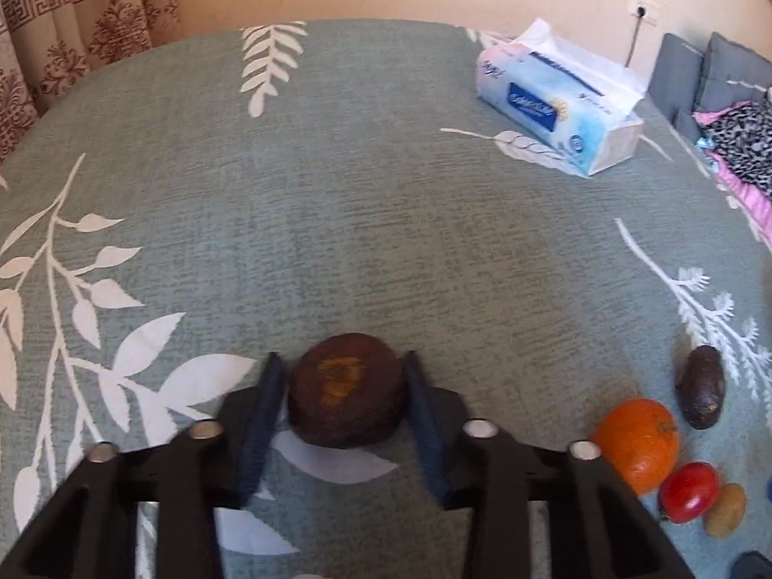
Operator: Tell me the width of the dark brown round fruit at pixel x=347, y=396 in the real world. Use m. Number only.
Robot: 0.036
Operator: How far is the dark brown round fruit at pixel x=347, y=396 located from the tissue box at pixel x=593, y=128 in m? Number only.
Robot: 0.221
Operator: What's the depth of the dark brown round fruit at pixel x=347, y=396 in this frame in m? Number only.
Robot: 0.101
